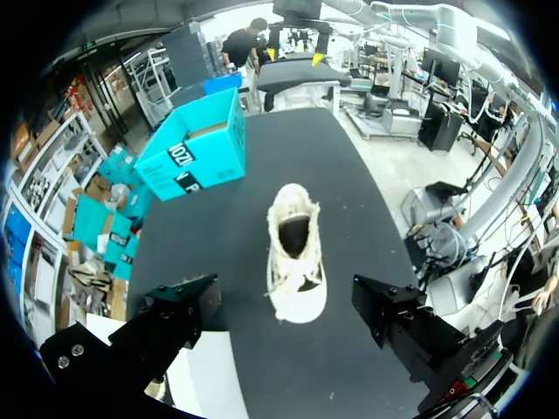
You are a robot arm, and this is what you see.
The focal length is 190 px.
depth of point <433, 230>
In mm, please. Tell me briefly. -> Roughly 799 millimetres from the viewpoint.
In this picture, how far from the camera is point <419, 147>? In mm, please. Tell me briefly. -> Somewhere near 1641 millimetres.
Does the gap between the lens and point <240, 243> exceed 200 millimetres? -> Yes
Which of the two, point <352, 76> or point <267, 322>, is further from the camera? Tell me briefly. -> Looks like point <352, 76>.
What's the straight distance from point <313, 237> over to point <433, 230>? In mm, please. Tell me briefly. -> The distance is about 966 millimetres.
